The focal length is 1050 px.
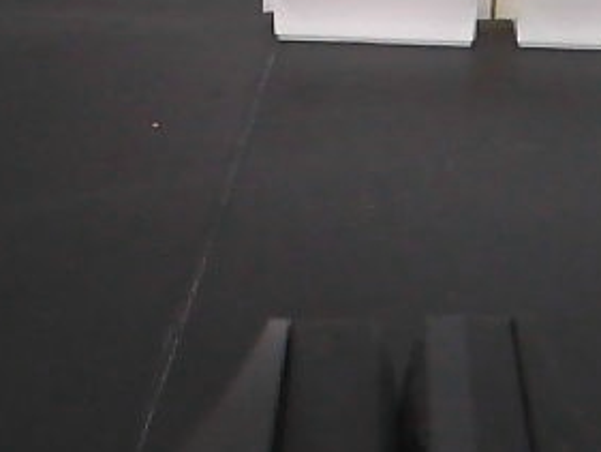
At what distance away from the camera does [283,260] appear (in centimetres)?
45.4

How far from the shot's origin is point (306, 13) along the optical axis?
65.9cm

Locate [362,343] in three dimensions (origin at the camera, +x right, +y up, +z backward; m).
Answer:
(0.006, -0.012, -0.110)

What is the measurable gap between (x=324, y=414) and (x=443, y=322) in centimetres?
1.7

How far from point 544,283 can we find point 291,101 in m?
0.21

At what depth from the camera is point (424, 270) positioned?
1.461 ft

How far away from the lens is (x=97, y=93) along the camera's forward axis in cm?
60.4

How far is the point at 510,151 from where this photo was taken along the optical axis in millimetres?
538

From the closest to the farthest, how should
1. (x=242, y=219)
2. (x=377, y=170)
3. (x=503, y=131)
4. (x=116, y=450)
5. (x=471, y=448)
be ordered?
(x=471, y=448)
(x=116, y=450)
(x=242, y=219)
(x=377, y=170)
(x=503, y=131)

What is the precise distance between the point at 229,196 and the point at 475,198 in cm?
11.6

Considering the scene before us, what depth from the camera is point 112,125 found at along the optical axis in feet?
1.86

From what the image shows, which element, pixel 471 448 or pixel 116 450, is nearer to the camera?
pixel 471 448

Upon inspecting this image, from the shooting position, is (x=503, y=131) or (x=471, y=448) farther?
(x=503, y=131)

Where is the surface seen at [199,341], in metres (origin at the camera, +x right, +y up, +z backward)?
(-0.037, -0.043, -0.408)

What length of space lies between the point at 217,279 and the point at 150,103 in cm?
18.0

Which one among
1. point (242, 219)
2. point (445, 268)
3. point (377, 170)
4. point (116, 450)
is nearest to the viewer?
point (116, 450)

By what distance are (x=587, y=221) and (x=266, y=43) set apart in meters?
0.27

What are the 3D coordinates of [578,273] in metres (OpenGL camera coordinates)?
(0.117, -0.020, -0.441)

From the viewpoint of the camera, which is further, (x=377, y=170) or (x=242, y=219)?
(x=377, y=170)

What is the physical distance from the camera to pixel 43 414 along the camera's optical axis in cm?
37.7

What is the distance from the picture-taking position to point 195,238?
1.544ft

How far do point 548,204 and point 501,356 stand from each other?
0.40 metres

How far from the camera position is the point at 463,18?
0.65 meters
